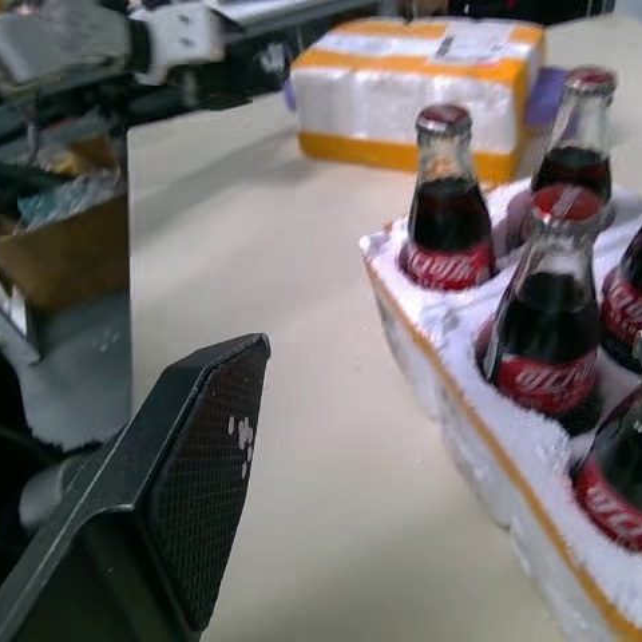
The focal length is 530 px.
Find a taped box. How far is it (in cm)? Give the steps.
Position in the image: (364, 80)
Opposite edges: (290, 72), (525, 105)
Apparent size = sqrt((525 - 290)**2 + (105 - 72)**2) = 237 px
True size ~ 23.8 cm
Depth = focal length * true size / apparent size = 530 * 23.8 / 237 = 53.2 cm
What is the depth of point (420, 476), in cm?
31.9
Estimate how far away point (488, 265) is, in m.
0.304
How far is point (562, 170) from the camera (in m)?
0.300
